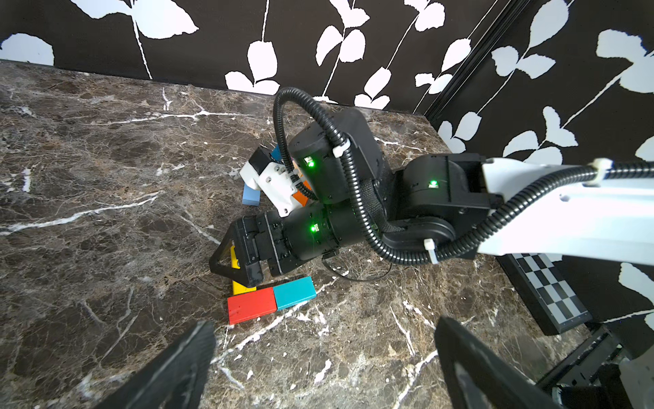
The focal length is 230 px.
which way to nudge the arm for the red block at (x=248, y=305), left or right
left
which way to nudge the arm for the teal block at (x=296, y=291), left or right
left
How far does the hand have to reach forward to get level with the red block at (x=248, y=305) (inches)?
roughly 6 in
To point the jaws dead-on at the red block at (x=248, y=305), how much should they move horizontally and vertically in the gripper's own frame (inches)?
left 4 in; down 6 in
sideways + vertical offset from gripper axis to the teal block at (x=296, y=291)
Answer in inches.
left 1 in; down 7 in
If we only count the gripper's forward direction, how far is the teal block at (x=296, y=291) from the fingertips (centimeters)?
roughly 18 cm
